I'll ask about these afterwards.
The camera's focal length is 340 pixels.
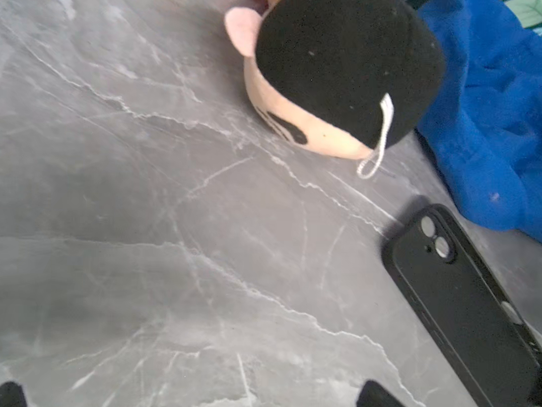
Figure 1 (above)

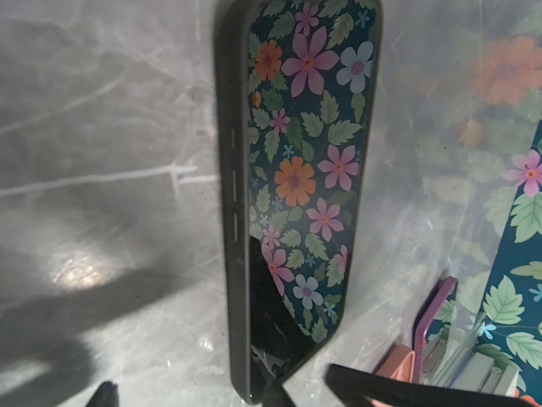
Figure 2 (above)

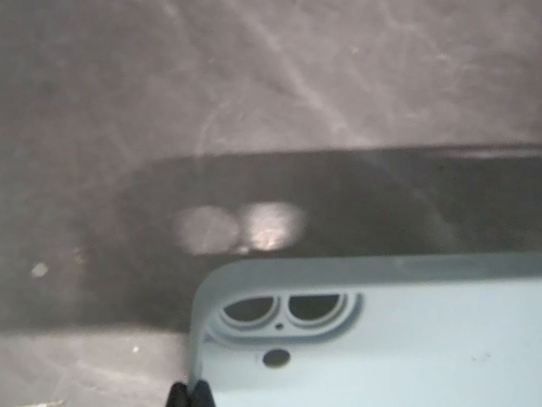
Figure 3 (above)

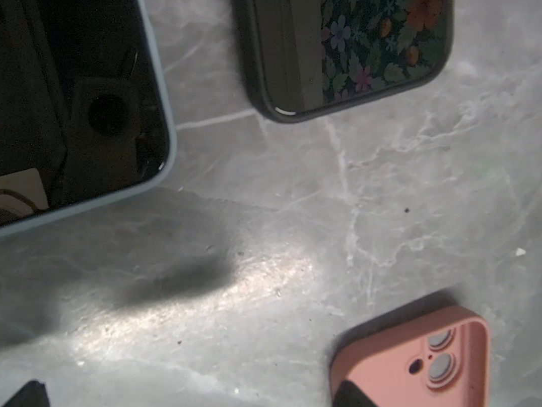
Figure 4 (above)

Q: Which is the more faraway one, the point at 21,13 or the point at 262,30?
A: point at 262,30
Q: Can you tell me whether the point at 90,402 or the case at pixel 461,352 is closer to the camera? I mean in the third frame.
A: point at 90,402
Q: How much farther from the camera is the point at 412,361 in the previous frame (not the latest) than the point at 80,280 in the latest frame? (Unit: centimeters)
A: 3.1
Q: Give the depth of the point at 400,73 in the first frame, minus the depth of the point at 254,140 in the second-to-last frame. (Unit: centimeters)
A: 10.3
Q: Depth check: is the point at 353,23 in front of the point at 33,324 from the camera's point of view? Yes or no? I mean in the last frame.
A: no
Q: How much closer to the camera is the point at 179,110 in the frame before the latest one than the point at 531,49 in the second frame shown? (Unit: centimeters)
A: 30.4
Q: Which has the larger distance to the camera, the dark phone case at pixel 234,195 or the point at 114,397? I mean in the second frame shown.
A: dark phone case at pixel 234,195
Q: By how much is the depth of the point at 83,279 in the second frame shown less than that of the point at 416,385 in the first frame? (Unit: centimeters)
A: 16.4
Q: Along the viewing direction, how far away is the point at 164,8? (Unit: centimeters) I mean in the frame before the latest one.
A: 7.9
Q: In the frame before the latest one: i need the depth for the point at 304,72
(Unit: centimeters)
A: 9.5
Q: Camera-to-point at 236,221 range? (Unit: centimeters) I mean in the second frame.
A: 12.0
